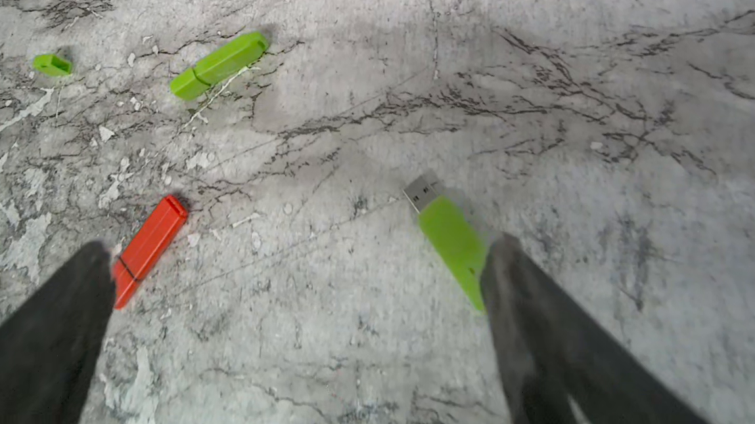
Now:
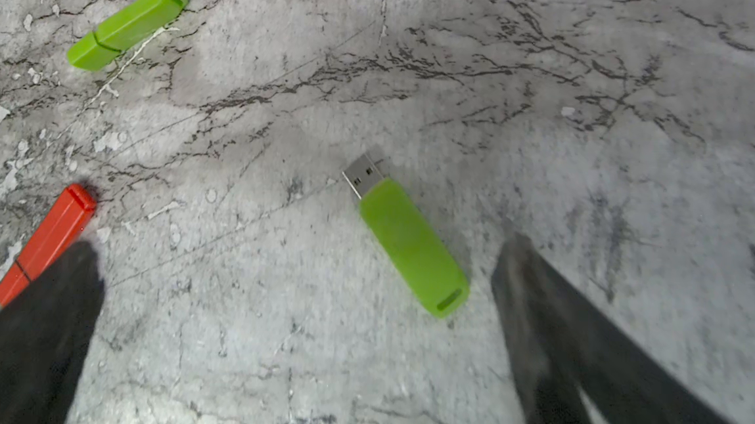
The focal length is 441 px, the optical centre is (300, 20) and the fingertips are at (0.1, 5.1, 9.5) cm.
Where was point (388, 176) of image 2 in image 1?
[441, 196]
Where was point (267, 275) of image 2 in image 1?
[336, 278]
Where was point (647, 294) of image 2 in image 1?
[672, 304]
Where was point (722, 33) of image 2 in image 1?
[727, 84]
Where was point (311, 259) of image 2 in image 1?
[376, 266]
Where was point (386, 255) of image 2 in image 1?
[441, 264]
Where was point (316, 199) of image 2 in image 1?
[379, 214]
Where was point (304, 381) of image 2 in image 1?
[370, 372]
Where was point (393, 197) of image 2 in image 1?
[446, 214]
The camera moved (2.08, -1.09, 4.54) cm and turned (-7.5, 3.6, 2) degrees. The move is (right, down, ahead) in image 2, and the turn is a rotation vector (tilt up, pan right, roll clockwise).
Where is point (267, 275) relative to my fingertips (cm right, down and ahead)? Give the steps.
In image 1: (336, 278)
Lens distortion: small
Corrected for the turn = (336, 278) rotated by (7.5, -3.6, -2) degrees = (314, 204)
Disparity in y = 204 - 275 = -71 px
Pixels from centre = 204 - 20 = 184 px
Depth = (focal length * move down - pixels from centre * move ahead) / disparity = (441 * (-1.09) - 184 * 4.54) / (-71) = (-480.69 - 835.36) / (-71) = -1316.05 / (-71) = 18.5 cm
Right of the camera: about -1.4 cm
Down from the camera: about 10.0 cm
From the fingertips = (right, down, depth) - fingertips = (-1.4, 10.0, 18.5) - (0.1, 5.1, 9.5) = (-1.5, 4.9, 9.0) cm
Between the fingers? no
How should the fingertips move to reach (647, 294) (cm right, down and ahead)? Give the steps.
In image 1: (672, 304)
Lens distortion: small
Corrected for the turn = (672, 304) rotated by (7.5, -3.6, -2) degrees = (612, 207)
Disparity in y = 207 - 294 = -87 px
Pixels from centre = 207 - 20 = 187 px
Depth = (focal length * move down - pixels from centre * move ahead) / disparity = (441 * (-1.09) - 187 * 4.54) / (-87) = (-480.69 - 848.98) / (-87) = -1329.67 / (-87) = 15.3 cm
Right of the camera: about 12.1 cm
Down from the camera: about 8.9 cm
From the fingertips = (right, down, depth) - fingertips = (12.1, 8.9, 15.3) - (0.1, 5.1, 9.5) = (12.0, 3.8, 5.8) cm
Between the fingers? no
